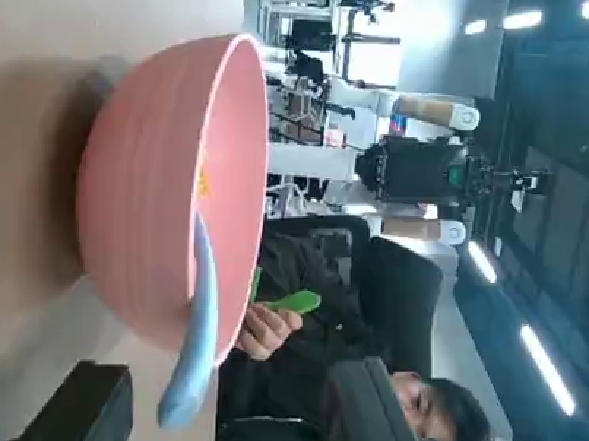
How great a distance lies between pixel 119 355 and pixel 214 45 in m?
0.168

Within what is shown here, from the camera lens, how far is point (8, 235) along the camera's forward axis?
169mm

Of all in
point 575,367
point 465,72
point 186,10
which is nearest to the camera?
point 186,10

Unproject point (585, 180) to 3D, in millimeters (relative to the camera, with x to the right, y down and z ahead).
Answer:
(2946, -413, 5833)

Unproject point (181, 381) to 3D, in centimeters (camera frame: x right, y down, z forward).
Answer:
(-3.1, 4.4, 15.6)

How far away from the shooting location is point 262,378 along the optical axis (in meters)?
1.061

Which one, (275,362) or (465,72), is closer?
(275,362)

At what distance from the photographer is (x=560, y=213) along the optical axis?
20.680ft

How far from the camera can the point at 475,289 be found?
25.114 ft

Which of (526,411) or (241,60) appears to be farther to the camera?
(526,411)

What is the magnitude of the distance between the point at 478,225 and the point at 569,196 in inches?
96.07

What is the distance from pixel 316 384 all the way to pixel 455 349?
6600 millimetres

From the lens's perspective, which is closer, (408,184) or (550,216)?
(408,184)

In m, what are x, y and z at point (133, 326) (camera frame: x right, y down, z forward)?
(-0.058, 0.038, 0.202)

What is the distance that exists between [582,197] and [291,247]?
556.1 centimetres

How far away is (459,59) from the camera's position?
7.944m

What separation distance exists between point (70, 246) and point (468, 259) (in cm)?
786.5

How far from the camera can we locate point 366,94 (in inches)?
82.25

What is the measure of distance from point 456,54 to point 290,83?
6.452 m

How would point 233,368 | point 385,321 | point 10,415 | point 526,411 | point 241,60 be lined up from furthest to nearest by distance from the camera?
point 526,411 > point 385,321 > point 233,368 > point 241,60 > point 10,415

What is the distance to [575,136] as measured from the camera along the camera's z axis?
6158 mm

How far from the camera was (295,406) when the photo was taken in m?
1.076

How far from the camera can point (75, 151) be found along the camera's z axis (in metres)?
0.207
